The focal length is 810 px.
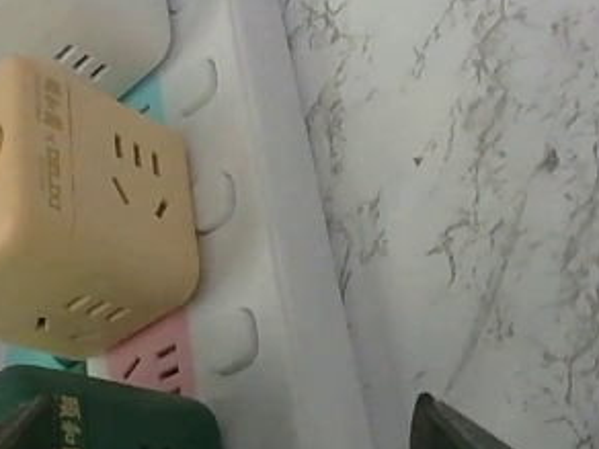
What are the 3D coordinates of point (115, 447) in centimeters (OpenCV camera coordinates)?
(-3.8, 4.6, 15.9)

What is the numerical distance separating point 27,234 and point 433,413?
0.096 metres

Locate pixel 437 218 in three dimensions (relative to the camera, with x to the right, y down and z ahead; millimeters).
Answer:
(36, -1, 213)

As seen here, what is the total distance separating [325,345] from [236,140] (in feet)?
0.207

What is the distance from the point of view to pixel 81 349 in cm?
21.5

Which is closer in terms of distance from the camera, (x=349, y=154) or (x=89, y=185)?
(x=89, y=185)

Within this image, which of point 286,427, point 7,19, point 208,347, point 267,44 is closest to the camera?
point 286,427

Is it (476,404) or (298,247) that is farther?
(298,247)

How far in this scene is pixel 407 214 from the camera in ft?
0.720

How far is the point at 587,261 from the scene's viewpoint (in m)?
0.185

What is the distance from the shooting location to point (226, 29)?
0.242 m

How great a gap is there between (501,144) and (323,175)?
0.184 feet

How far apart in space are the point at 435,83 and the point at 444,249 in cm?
4.9

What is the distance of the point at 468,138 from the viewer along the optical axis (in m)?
0.215

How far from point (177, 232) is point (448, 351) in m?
0.076

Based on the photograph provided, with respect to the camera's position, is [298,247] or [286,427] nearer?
[286,427]

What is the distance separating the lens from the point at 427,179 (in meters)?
0.219

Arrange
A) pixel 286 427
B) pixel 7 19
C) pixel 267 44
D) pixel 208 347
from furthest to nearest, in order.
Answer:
pixel 267 44
pixel 7 19
pixel 208 347
pixel 286 427

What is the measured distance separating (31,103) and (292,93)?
8.9cm

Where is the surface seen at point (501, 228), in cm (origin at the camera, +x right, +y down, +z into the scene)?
(4.9, 0.1, 20.0)

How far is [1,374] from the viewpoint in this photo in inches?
6.10

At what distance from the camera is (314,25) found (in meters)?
0.267

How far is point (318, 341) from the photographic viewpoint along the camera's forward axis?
0.201m
